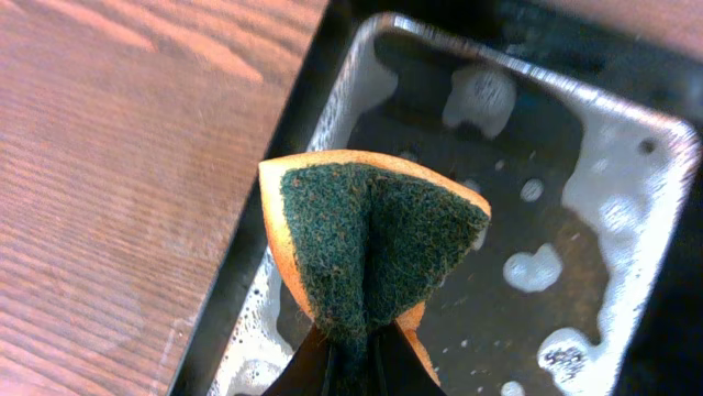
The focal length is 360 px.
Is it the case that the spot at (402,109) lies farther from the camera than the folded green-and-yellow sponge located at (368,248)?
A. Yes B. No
A. Yes

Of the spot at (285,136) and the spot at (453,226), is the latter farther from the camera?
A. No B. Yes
A. No

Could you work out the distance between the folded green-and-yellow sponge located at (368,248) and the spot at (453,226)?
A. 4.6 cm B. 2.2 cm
B. 2.2 cm

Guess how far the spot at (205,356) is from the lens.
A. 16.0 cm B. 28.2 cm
A. 16.0 cm

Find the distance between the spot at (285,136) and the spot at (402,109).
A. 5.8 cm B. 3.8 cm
A. 5.8 cm

